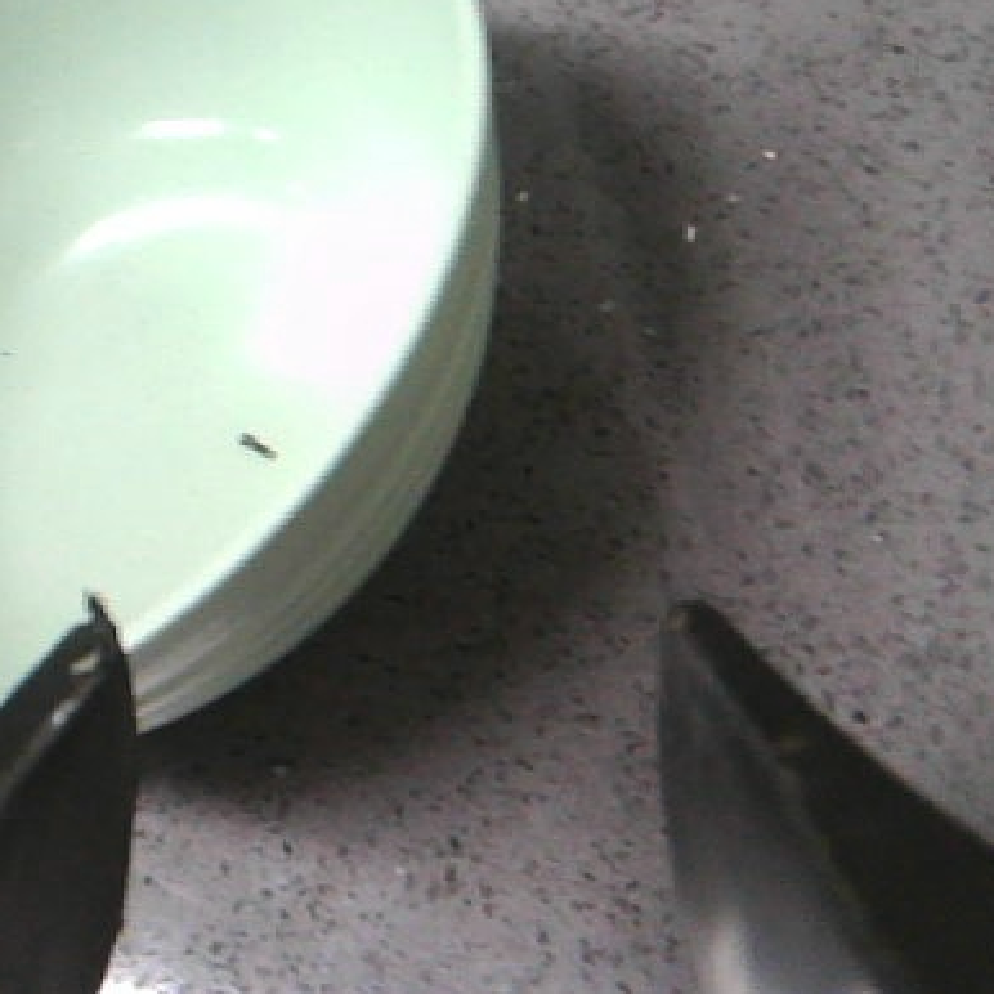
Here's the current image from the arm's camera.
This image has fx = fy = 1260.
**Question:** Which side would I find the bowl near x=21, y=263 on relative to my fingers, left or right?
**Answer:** left

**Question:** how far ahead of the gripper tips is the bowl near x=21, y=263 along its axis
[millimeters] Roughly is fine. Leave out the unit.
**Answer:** 201

